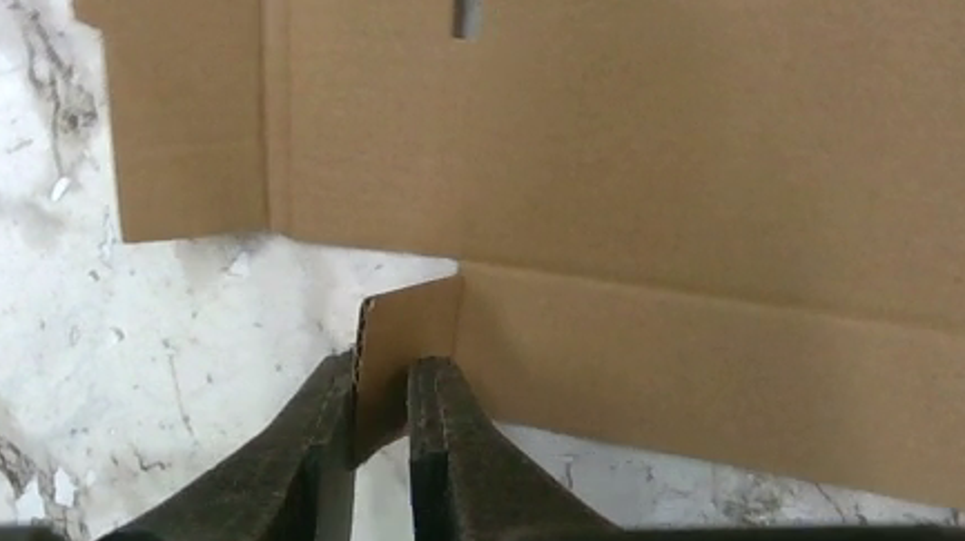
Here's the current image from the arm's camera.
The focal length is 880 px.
Query: Need depth of the thin cardboard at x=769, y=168 from the camera. I need it in m. No need to be exact.
Result: That's 0.15 metres.
